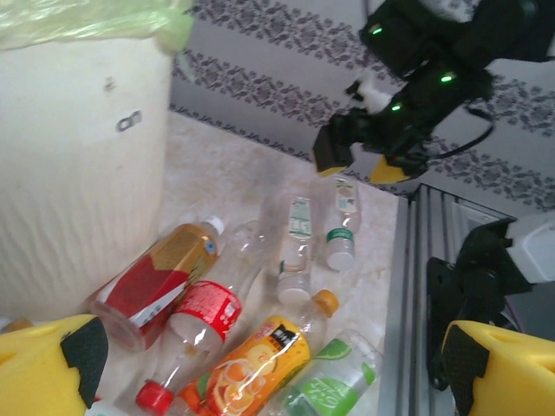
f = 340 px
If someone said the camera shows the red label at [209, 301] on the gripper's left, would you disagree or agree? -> agree
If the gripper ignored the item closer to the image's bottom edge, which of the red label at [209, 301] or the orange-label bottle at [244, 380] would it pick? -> the red label
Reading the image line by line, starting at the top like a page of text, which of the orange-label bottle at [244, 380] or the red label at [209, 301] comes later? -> the orange-label bottle
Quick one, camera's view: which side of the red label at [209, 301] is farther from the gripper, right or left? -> left
